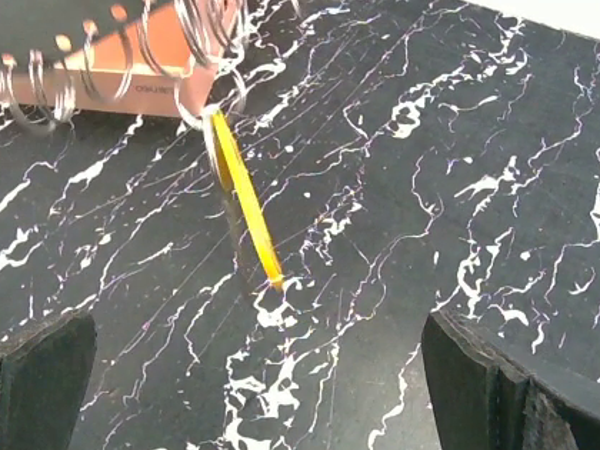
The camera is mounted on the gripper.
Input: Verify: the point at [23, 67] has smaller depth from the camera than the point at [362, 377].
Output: yes
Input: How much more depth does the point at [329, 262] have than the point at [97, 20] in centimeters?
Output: 22.0 centimeters
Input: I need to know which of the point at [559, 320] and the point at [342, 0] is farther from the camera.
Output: the point at [342, 0]
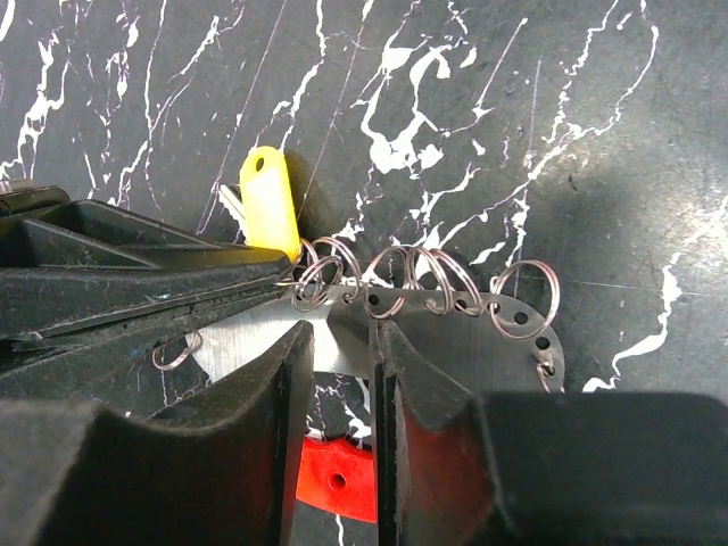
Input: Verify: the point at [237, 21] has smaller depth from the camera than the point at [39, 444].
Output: no
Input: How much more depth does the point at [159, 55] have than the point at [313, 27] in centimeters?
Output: 3.2 centimeters
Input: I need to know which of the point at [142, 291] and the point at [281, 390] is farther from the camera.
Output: the point at [142, 291]
